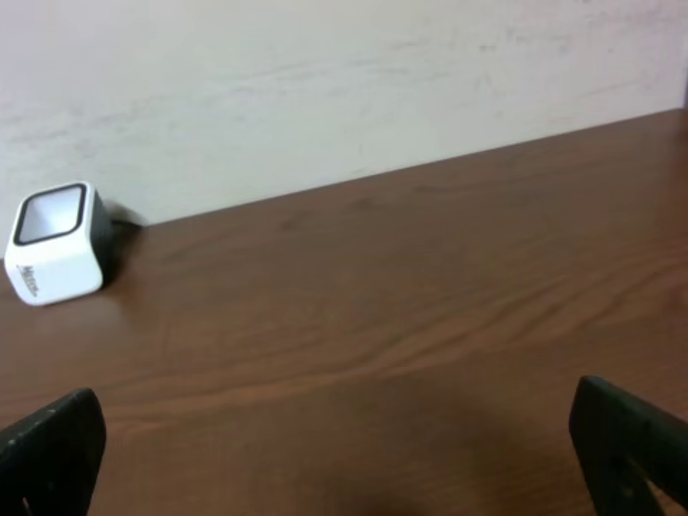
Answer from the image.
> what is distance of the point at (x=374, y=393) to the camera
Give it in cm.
Around 30.5 cm.
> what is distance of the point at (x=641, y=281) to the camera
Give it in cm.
Around 35.1 cm.
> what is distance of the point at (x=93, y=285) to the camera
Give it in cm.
Around 47.0 cm.
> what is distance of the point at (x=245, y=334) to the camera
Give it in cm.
Around 37.7 cm.
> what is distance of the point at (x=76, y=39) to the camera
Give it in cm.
Around 48.8 cm.
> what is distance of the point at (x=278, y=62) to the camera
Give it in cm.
Around 52.7 cm.
